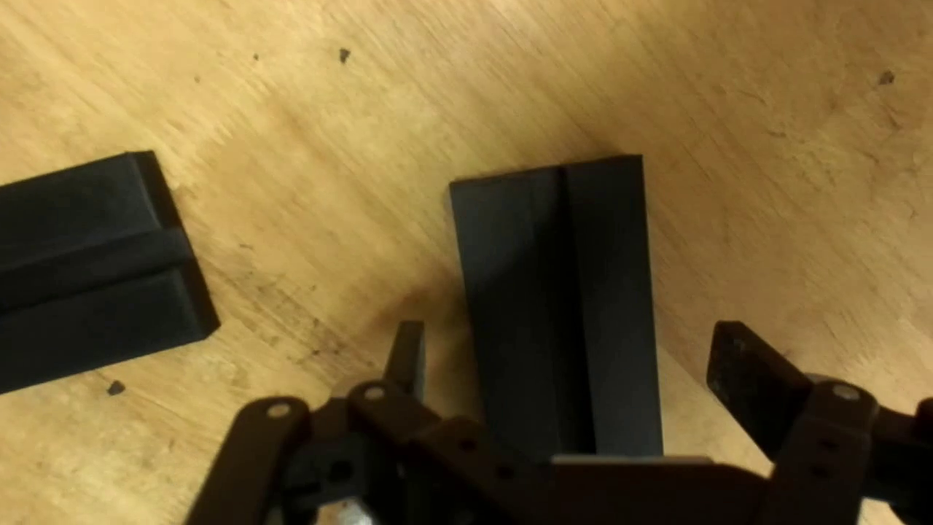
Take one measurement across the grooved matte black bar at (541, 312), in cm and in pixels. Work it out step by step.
True size ≈ 6.2 cm
Endpoints: (471, 318), (652, 304)
Size in the image = √((652 − 471)² + (318 − 304)²) = 182 px
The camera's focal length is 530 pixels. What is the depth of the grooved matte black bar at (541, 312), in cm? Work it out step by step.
Distance from the camera = focal length × true size / size in the image = 530 × 6.2 / 182 = 18.1 cm
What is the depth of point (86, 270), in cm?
17.3
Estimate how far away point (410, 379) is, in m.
0.125
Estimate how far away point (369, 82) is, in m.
0.176
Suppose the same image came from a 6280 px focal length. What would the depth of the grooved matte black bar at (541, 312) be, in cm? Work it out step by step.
Distance from the camera = focal length × true size / size in the image = 6280 × 6.2 / 182 = 213.9 cm
